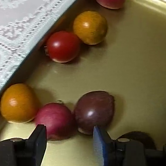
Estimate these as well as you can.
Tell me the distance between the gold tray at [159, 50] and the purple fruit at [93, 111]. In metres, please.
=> 0.117 metres
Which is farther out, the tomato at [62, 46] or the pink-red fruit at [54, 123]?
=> the tomato
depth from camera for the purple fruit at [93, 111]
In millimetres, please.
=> 193 millimetres
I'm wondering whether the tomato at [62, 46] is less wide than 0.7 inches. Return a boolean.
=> false
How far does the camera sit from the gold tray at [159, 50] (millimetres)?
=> 247 millimetres
